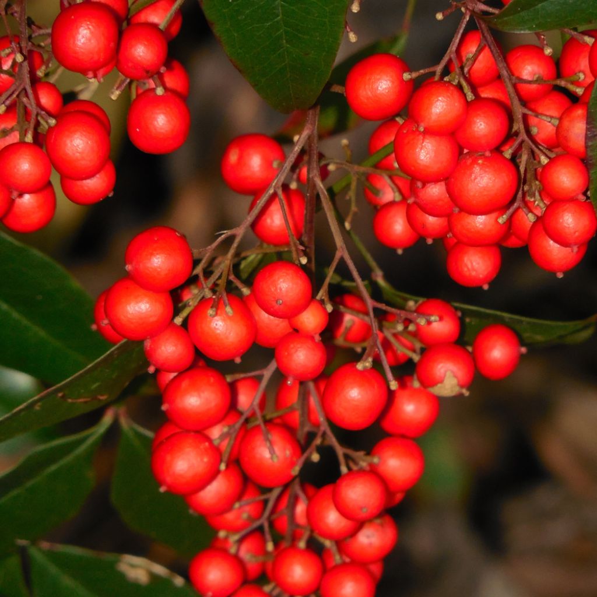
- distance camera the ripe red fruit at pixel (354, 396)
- 5.3 inches
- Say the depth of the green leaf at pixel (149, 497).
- 6.4 inches
